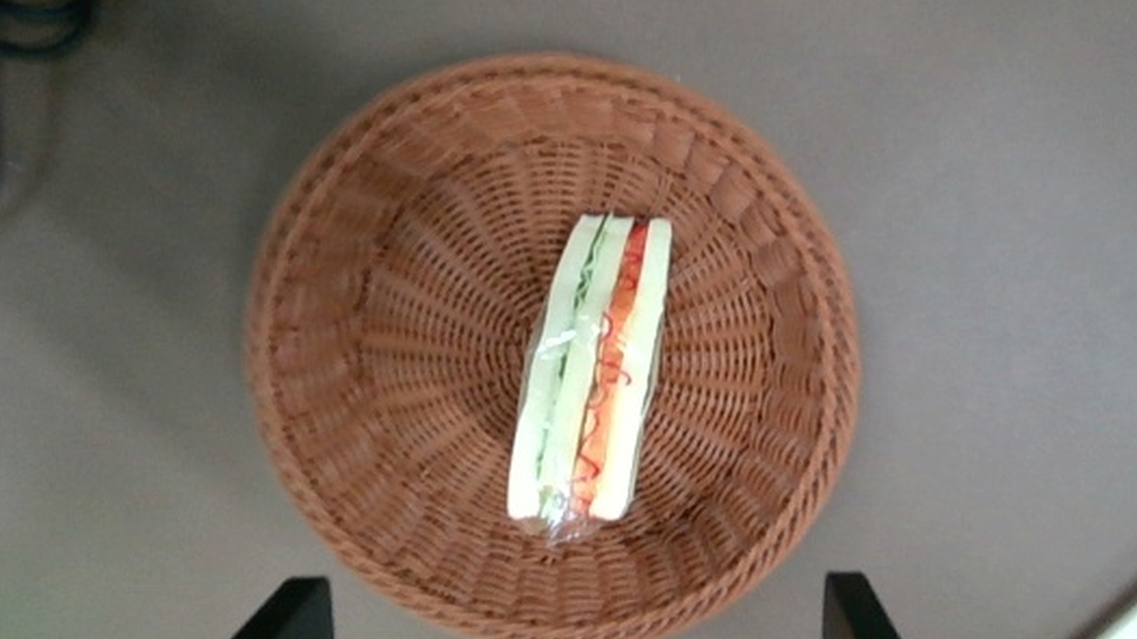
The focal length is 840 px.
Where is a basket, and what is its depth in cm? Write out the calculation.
Pixel: (377, 325)
Edges: (247, 353), (856, 353)
Size in the image = 856 − 247 = 609 px
Real size ≈ 29.4 cm
Distance = focal length × real size / size in the image = 840 × 29.4 / 609 = 40.6 cm
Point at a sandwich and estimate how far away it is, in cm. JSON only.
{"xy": [596, 377], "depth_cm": 35.6}
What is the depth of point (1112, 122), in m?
0.423
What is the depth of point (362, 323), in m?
0.445
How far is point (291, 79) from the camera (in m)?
0.431
